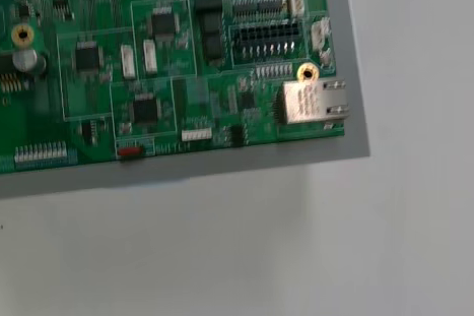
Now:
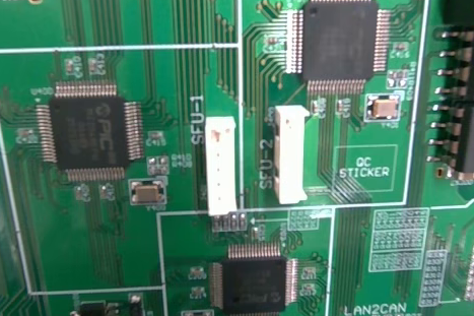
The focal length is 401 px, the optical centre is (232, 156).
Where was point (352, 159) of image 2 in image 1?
[174, 60]
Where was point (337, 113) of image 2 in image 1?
[166, 46]
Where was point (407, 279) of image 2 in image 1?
[205, 106]
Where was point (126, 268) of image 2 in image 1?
[98, 106]
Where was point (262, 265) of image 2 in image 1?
[147, 101]
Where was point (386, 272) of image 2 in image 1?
[195, 103]
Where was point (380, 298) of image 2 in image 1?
[195, 114]
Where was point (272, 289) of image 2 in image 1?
[152, 110]
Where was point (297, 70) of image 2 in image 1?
[151, 33]
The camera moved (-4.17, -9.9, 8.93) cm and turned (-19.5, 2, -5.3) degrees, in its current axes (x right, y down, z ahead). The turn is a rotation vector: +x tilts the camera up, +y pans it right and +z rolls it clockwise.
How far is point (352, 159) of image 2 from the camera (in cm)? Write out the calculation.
Same point in image 1: (174, 60)
Lens distortion: small
Corrected for the turn = (174, 60) rotated by (19.5, -2, 5.3) degrees = (167, -112)
Disparity in y = -112 - 159 = -271 px
Pixels from centre = -112 - 156 = -268 px
Depth = (focal length · move down - pixels from centre · move ahead) / disparity = (401 · (-9.9) - (-268) · 8.93) / (-271) = (-3969.9 - (-2393.24)) / (-271) = -1576.66 / (-271) = 5.8 cm
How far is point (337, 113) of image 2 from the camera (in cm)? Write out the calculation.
Same point in image 1: (166, 46)
Lens distortion: small
Corrected for the turn = (166, 46) rotated by (19.5, -2, 5.3) degrees = (158, -132)
Disparity in y = -132 - 113 = -245 px
Pixels from centre = -132 - 156 = -288 px
Depth = (focal length · move down - pixels from centre · move ahead) / disparity = (401 · (-9.9) - (-288) · 8.93) / (-245) = (-3969.9 - (-2571.84)) / (-245) = -1398.06 / (-245) = 5.7 cm
